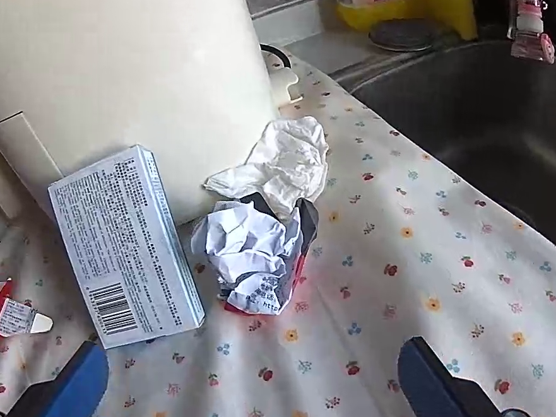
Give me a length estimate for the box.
104 mm

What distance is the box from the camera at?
204 mm

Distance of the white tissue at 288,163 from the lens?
258 mm

